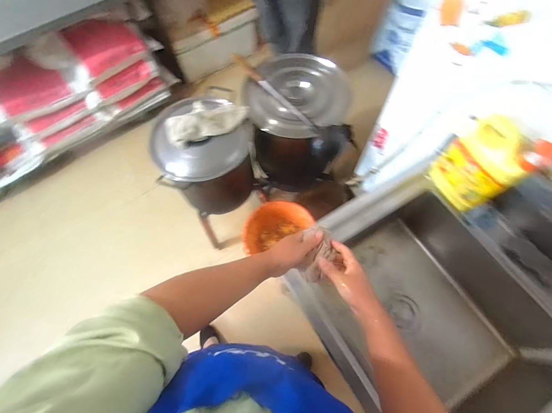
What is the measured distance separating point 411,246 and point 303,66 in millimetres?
743

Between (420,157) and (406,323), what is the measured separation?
1.722ft

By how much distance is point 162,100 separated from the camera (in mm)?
1707

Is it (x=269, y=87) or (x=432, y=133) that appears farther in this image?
(x=269, y=87)

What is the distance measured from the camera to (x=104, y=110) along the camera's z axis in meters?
1.634

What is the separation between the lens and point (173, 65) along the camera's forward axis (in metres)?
1.753

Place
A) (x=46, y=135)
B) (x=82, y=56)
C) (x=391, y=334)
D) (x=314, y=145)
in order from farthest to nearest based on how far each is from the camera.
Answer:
(x=46, y=135)
(x=82, y=56)
(x=314, y=145)
(x=391, y=334)

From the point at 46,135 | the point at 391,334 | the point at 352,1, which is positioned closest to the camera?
the point at 391,334

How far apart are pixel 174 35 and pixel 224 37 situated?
1.074 feet

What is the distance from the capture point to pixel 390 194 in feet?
2.419

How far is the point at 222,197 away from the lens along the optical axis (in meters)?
1.071

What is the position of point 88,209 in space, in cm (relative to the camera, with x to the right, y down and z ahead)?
(-130.9, 2.1, 194.4)

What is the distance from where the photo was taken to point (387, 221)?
3.165ft

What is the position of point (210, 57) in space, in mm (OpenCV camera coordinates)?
(-439, -999, 1864)

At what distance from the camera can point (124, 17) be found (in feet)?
4.461

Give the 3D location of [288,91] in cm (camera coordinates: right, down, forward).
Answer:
(4.6, -42.0, 102.0)

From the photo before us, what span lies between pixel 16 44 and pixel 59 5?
32.8 centimetres

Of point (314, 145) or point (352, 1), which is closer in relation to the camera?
point (314, 145)

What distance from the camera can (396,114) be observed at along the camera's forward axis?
0.907m

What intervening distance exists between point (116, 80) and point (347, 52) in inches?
62.49

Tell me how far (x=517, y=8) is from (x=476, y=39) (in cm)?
9.1

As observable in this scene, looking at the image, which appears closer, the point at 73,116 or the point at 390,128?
the point at 390,128

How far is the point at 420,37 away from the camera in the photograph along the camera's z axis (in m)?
0.718
